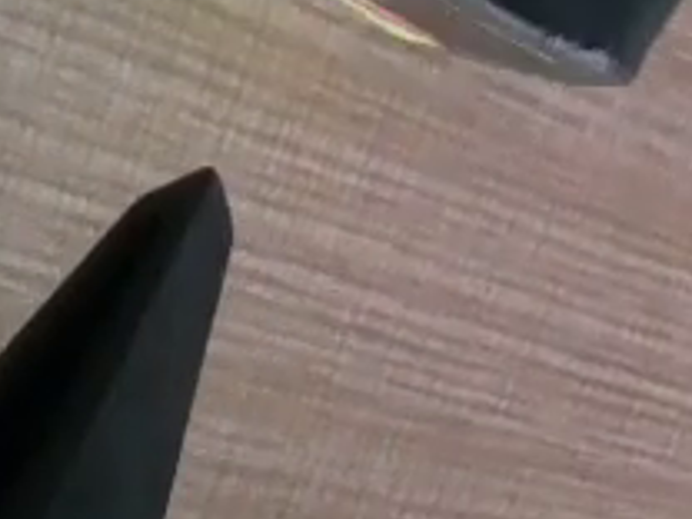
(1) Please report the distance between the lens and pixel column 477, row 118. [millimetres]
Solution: 202
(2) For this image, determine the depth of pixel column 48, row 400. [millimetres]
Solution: 93
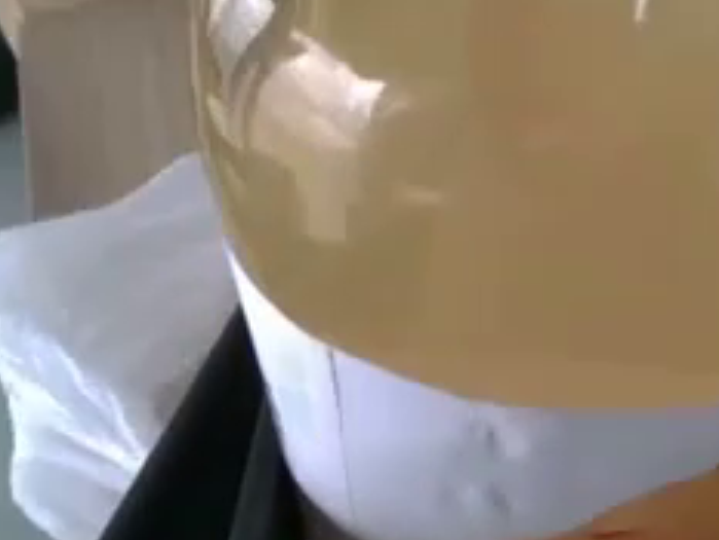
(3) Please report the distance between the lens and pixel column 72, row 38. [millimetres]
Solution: 766
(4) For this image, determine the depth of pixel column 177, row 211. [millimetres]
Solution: 495
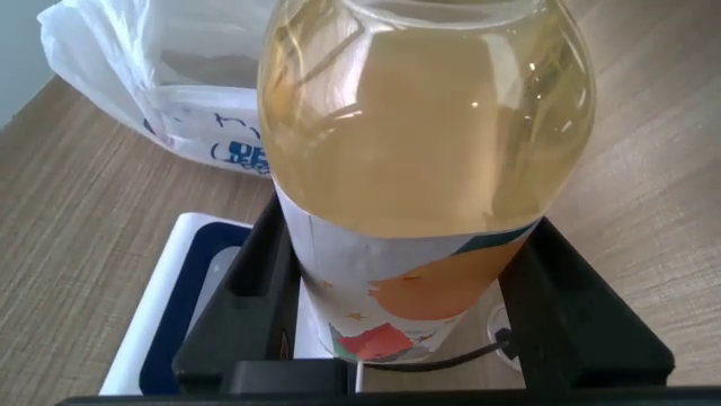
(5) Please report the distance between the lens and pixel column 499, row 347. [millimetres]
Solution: 280
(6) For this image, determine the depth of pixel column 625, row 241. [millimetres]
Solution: 321
